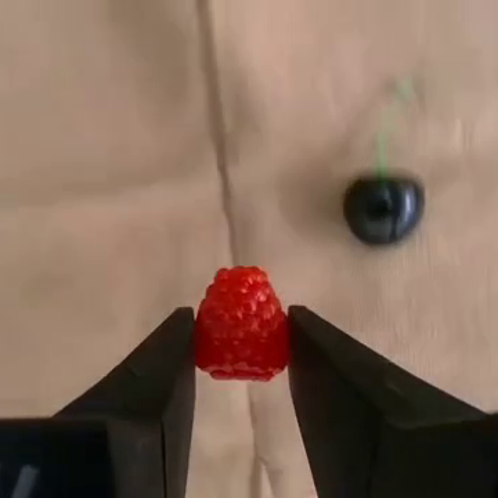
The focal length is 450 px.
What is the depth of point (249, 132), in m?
0.154
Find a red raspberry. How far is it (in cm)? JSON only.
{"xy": [242, 346], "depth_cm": 9.7}
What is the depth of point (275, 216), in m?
0.156
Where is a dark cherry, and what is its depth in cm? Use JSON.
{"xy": [383, 201], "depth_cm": 13.5}
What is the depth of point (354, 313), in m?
0.157
